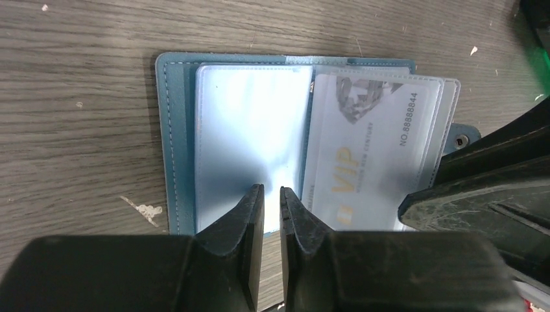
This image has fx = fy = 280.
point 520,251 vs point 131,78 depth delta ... 2 centimeters
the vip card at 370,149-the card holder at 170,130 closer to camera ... The card holder
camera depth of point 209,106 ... 12 centimeters
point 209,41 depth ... 12 centimeters
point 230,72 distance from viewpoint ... 12 centimeters
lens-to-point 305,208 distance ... 11 centimeters
